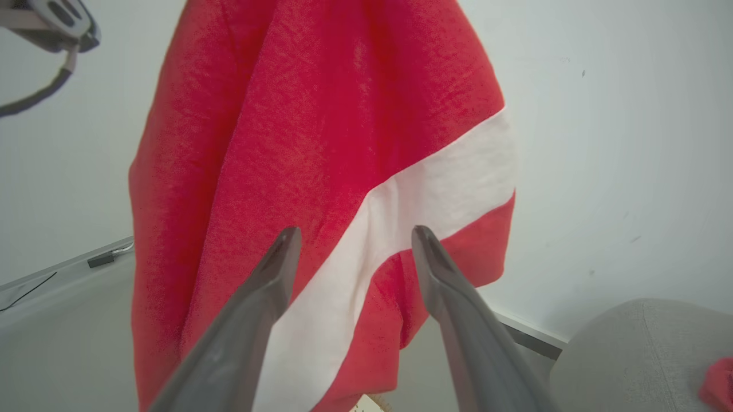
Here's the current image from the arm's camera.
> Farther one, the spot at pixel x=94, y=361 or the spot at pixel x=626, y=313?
It would be the spot at pixel x=94, y=361.
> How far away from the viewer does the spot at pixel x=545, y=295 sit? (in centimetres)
It's 60.3 cm away.
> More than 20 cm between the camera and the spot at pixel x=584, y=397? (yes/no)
Yes
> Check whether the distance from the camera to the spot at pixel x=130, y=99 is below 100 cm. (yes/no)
Yes
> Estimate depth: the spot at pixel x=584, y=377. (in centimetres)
Maybe 38.1 cm.
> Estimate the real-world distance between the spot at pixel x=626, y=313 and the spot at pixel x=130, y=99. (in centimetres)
Around 105.1 cm, point to point.
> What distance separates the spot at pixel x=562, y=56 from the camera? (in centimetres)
I'd say 44.2 cm.
